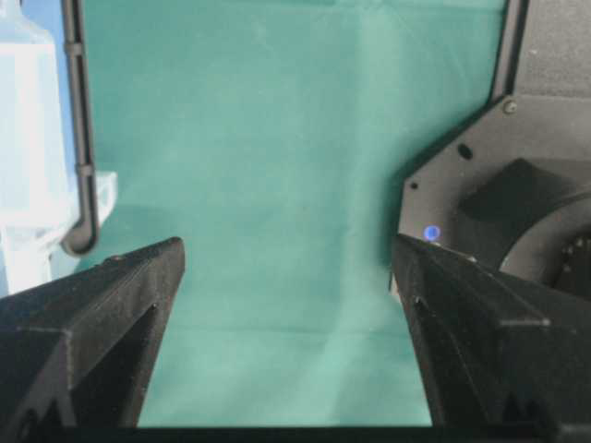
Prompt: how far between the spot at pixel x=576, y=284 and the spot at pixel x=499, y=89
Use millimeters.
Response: 140

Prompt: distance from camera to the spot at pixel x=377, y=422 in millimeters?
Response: 500

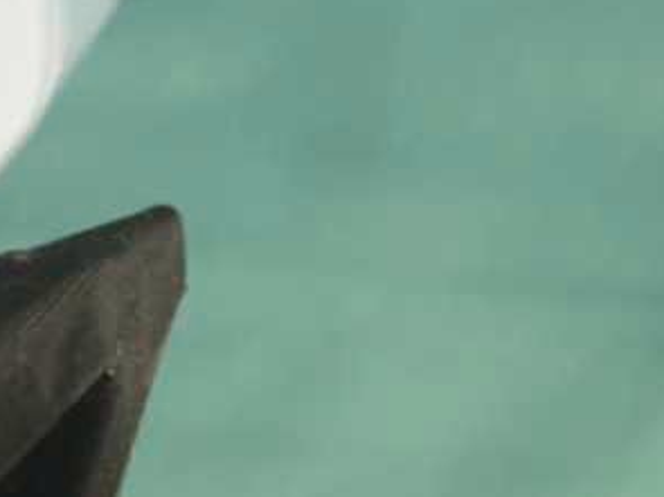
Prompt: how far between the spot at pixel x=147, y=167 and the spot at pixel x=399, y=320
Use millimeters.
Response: 82

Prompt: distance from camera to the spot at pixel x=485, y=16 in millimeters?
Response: 375

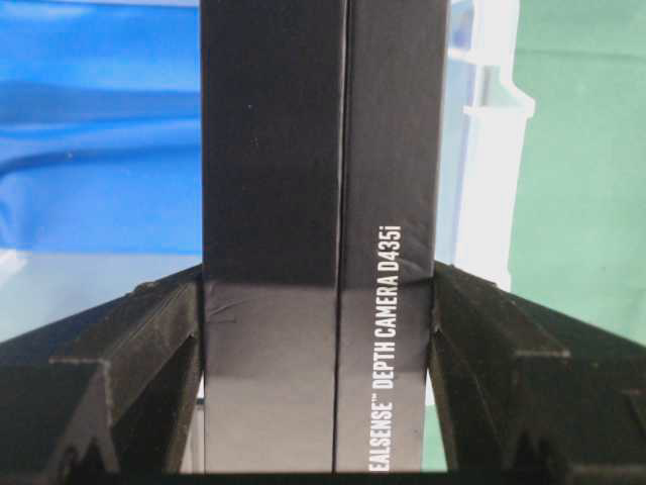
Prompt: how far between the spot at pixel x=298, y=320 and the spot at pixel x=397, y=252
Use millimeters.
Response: 26

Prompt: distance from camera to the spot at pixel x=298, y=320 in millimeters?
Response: 140

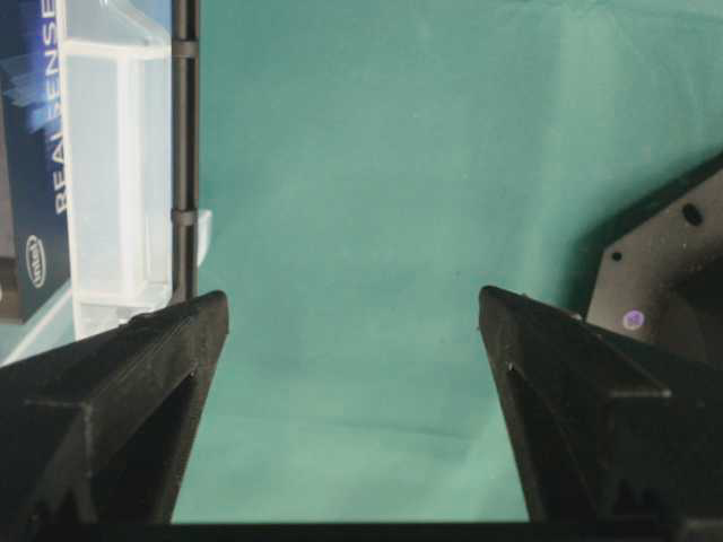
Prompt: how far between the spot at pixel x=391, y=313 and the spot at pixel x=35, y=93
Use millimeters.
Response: 212

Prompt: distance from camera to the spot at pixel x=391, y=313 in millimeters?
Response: 400

